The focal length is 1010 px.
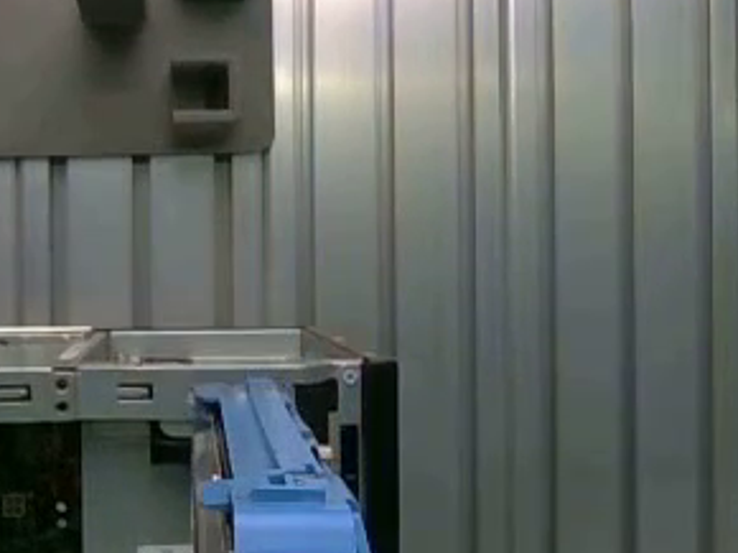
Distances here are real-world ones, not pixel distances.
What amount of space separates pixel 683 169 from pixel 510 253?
9.7 cm

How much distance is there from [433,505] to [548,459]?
0.061 metres

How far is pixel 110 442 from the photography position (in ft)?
1.053

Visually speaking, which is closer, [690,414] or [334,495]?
[334,495]

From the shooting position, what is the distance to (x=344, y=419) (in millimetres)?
326

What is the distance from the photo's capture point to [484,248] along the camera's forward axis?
20.02 inches

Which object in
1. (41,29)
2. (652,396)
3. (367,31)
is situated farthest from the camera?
(652,396)

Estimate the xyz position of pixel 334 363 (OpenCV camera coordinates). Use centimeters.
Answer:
(-1.2, 2.8, 33.1)

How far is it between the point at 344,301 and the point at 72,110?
6.30 inches

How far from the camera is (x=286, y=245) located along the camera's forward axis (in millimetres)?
489

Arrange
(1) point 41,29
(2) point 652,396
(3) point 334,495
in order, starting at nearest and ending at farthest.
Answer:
(3) point 334,495 → (1) point 41,29 → (2) point 652,396

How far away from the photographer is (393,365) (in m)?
0.324

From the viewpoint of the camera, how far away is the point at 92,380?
30.5 cm

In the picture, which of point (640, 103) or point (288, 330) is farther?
point (640, 103)

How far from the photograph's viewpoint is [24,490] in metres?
0.450

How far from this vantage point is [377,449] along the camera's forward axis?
327mm

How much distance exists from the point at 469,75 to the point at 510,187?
0.058m

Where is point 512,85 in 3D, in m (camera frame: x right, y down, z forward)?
(0.069, -0.094, 0.510)

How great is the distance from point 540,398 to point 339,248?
0.407ft

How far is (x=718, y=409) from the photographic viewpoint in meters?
0.534

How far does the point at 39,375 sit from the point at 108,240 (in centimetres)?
17.8

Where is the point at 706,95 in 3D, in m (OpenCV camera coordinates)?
(0.165, -0.090, 0.529)

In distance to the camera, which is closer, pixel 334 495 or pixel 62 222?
pixel 334 495
